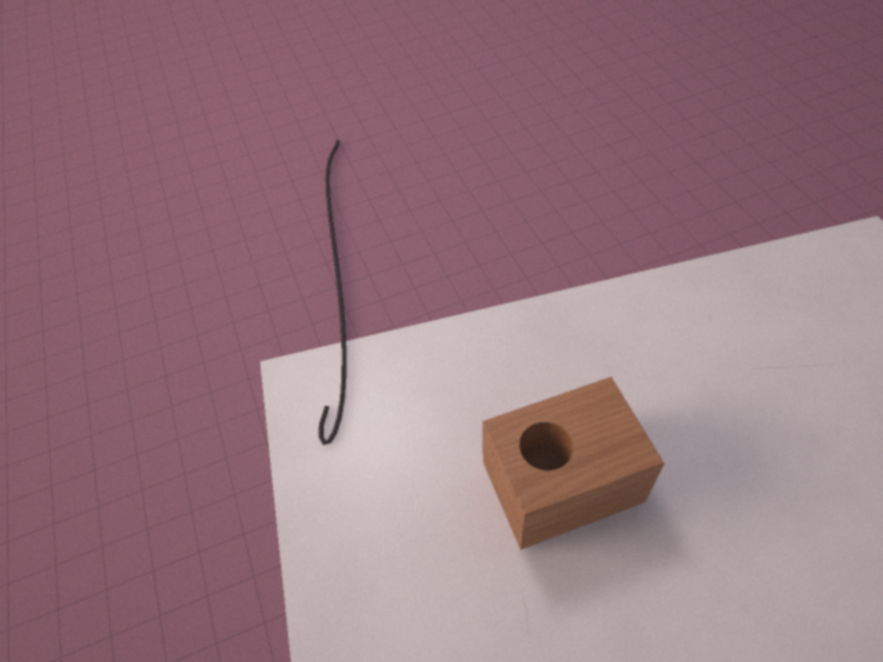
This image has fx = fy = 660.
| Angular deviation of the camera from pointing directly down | 36 degrees |
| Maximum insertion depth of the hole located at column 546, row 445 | 27 mm |
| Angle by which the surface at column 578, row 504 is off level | 90 degrees |
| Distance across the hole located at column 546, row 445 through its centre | 23 mm |
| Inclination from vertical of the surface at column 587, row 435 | 90 degrees |
